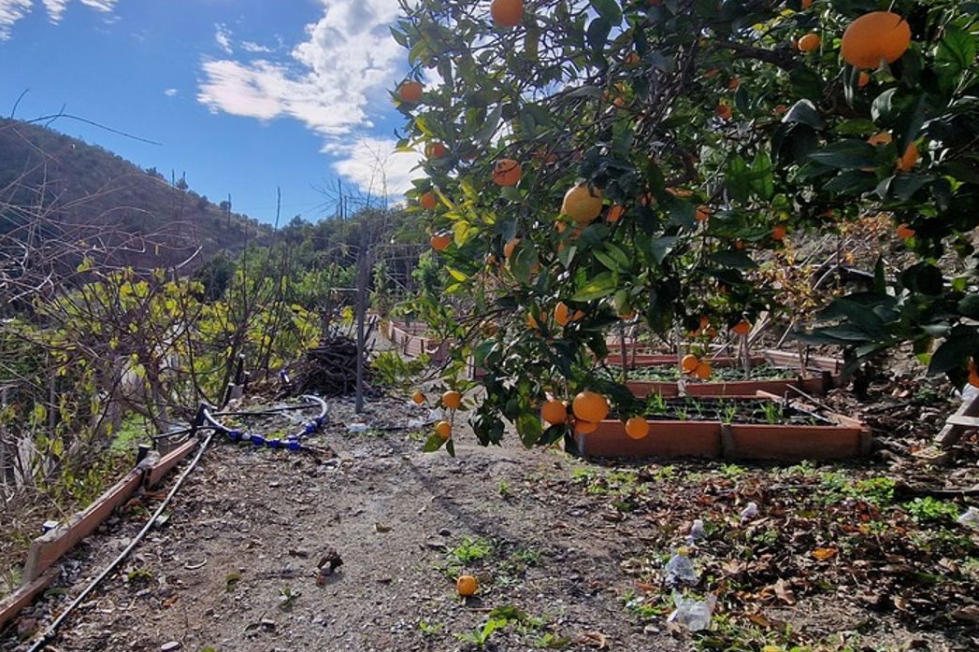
(1) the camera and the raised garden bed near (735,432) more than 3 meters apart? Return a boolean.
Solution: true
(2) Tell me: the spot at (526,189) or the spot at (849,318), which is nearer the camera?
Solution: the spot at (849,318)
(3) which is deeper the spot at (572,323) or the spot at (436,14)
Solution: the spot at (436,14)
(4) Tell me the distance between the raised garden bed near (735,432) and the spot at (526,189).
Solution: 2.97 meters
